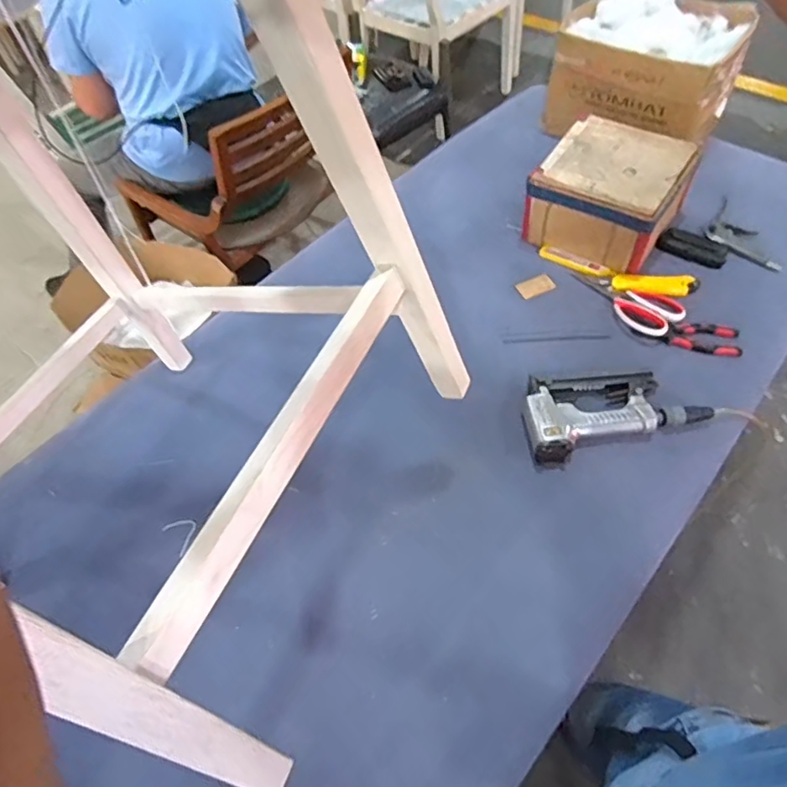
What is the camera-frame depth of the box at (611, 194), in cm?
100.6
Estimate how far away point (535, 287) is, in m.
0.982
